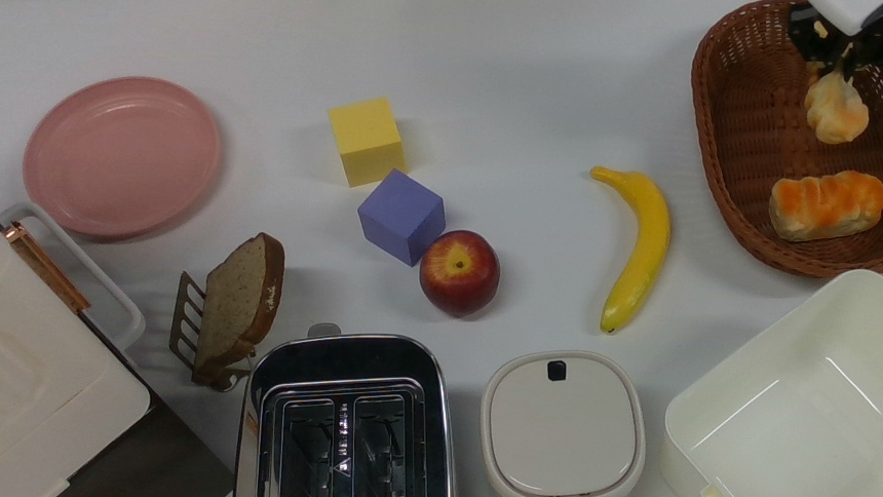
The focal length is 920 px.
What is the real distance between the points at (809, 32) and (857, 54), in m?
0.065
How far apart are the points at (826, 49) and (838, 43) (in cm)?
2.3
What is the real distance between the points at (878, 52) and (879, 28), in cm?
9.2
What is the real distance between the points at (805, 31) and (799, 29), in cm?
0.8
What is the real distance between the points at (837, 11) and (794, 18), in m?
0.124
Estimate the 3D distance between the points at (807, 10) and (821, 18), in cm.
1.7
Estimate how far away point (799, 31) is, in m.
0.843
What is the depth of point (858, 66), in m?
0.883
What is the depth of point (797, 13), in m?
0.837
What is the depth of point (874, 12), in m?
0.721
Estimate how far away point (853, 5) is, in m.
0.709
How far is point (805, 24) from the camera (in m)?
0.844
